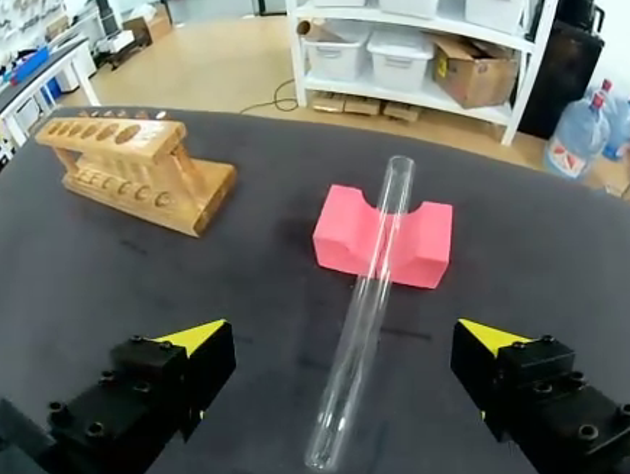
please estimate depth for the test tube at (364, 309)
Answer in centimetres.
Around 18.9 cm.
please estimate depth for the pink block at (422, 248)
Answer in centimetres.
Around 16.4 cm.
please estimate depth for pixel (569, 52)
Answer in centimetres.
Around 85.1 cm.
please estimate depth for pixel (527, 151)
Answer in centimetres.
Around 127.6 cm.
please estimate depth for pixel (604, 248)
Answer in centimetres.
Around 18.4 cm.
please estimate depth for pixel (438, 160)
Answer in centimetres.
Around 25.5 cm.
